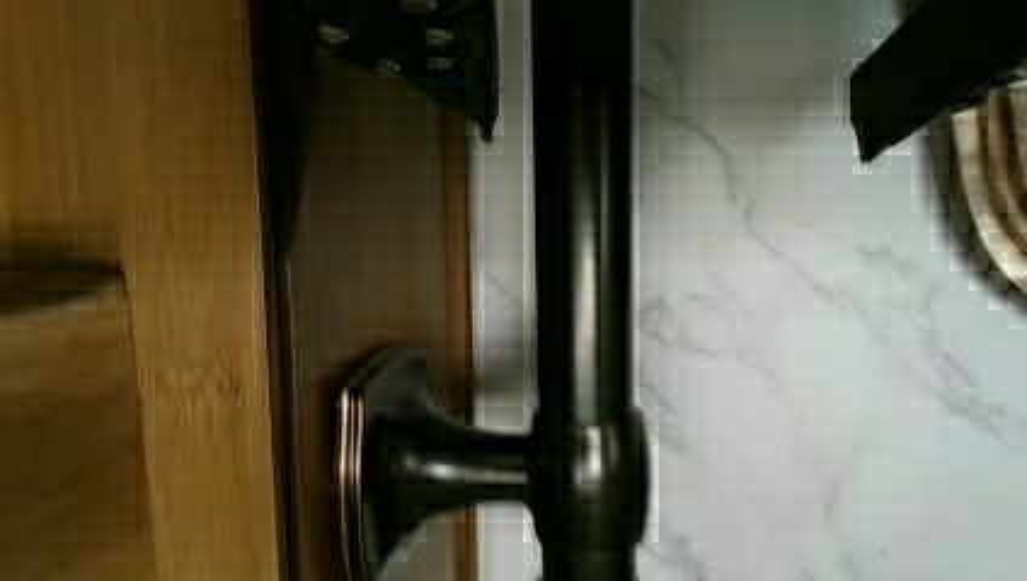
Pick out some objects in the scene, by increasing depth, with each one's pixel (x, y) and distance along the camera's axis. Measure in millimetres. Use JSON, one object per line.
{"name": "wooden cabinet", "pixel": [129, 131], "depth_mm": 125}
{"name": "dark bronze door handle", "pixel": [582, 470], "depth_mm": 158}

